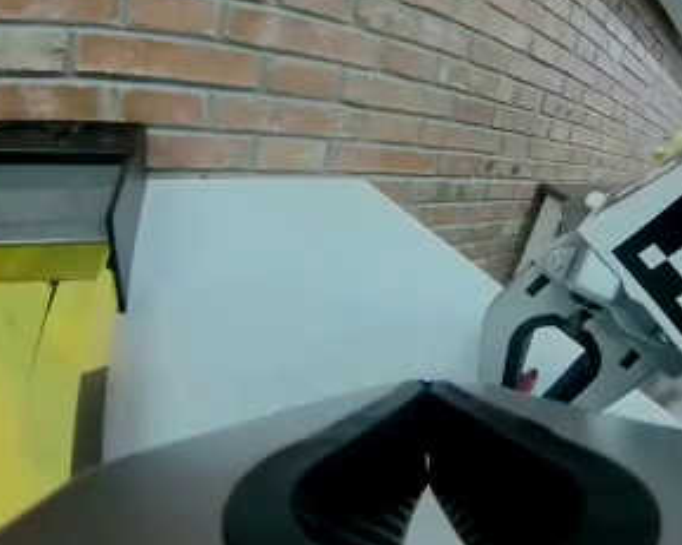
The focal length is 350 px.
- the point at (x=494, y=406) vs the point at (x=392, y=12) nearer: The point at (x=494, y=406).
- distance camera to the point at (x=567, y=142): 84.2 cm.
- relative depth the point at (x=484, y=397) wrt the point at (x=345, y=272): -26.7 cm.
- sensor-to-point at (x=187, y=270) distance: 32.2 cm.
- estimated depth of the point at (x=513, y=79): 62.8 cm.
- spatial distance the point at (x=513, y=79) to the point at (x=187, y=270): 71.7 cm.
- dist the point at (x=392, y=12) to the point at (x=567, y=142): 69.9 cm.
